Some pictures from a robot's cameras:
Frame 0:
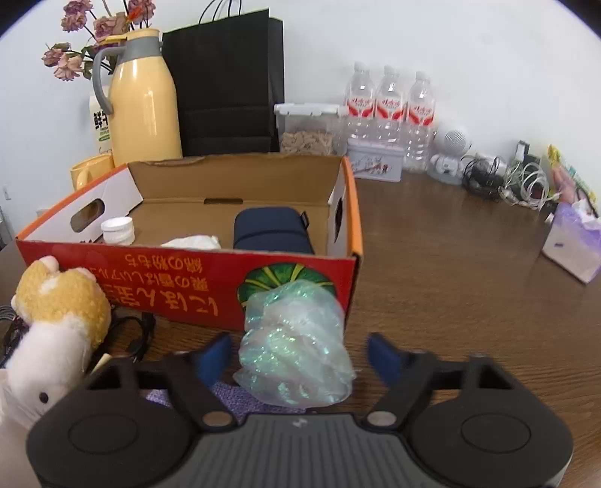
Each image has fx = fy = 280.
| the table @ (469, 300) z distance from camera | 22 centimeters |
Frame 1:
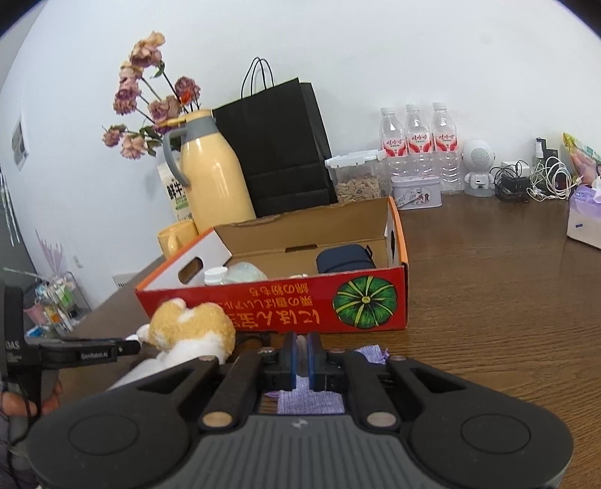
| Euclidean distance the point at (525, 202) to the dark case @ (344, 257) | 47 centimeters |
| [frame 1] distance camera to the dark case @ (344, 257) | 35 centimeters |
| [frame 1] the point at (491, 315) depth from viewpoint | 23 centimeters |
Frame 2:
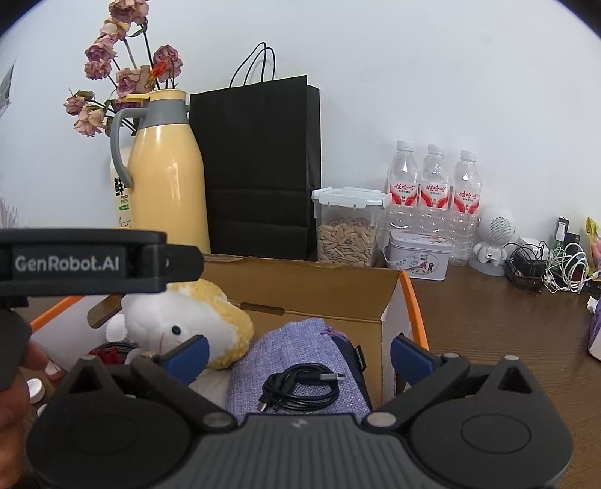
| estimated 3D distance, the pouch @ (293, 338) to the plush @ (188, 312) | 9 centimeters |
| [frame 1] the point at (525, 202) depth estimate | 45 centimeters |
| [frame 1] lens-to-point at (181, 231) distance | 57 centimeters |
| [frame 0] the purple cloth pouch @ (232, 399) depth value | 14 centimeters |
